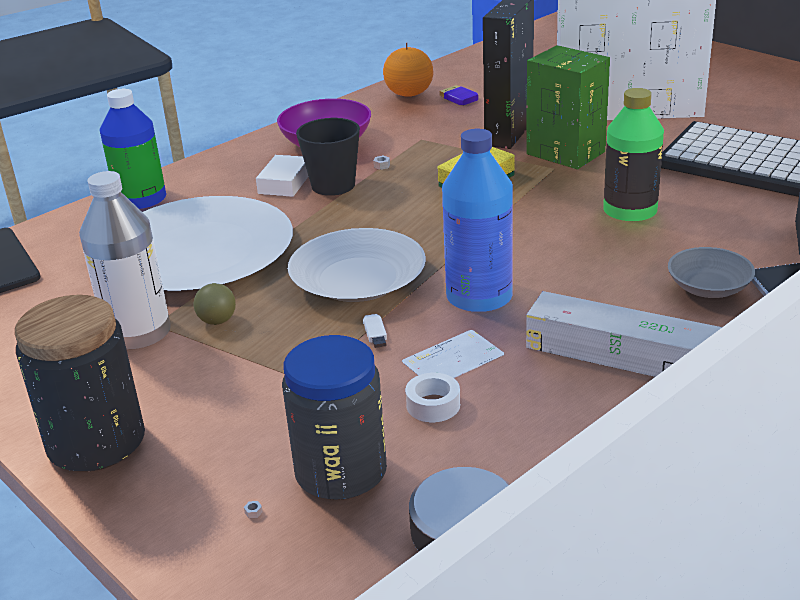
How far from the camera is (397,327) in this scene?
110.4cm

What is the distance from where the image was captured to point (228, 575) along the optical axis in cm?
83.1

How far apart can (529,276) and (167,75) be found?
4.793 feet

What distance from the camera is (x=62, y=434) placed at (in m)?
0.914

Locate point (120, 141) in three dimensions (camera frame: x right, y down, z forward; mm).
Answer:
(-337, -191, 1309)

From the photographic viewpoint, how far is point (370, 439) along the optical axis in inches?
34.25

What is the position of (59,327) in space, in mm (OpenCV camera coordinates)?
(-279, 23, 892)

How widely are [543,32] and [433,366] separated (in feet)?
3.145

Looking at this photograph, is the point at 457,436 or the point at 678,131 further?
the point at 678,131

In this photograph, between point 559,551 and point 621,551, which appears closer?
point 559,551

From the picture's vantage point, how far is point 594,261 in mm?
1191

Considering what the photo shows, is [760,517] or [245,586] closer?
[245,586]

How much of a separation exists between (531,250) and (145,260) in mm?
427

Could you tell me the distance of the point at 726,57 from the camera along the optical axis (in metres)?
1.682

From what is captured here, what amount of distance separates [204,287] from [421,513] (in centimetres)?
39.6

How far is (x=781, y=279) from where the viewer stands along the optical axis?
3.688 ft

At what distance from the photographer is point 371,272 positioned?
1188 mm
